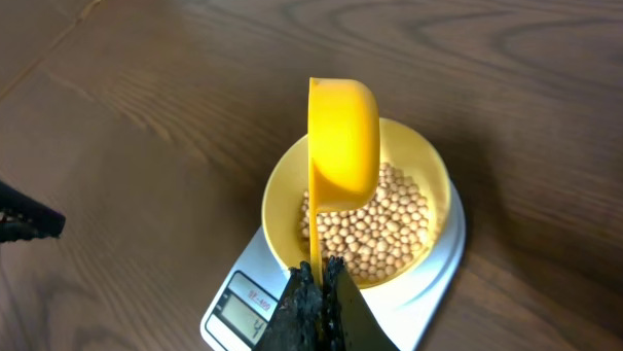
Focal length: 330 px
**What distance separates the spot at pixel x=327, y=72 from the camera?**
15.2 in

**Which is the more faraway one, the spot at pixel x=79, y=235 or the spot at pixel x=320, y=225?**
The spot at pixel x=79, y=235

**distance camera the spot at pixel x=432, y=70**
13.3 in

**Work out how far the spot at pixel x=360, y=238 is from the camera's viewpoint.**
9.0 in

**What distance separates the spot at pixel x=104, y=188 from the camera?**
16.6 in

**How far back from the lens is the spot at pixel x=535, y=341?**
8.3 in

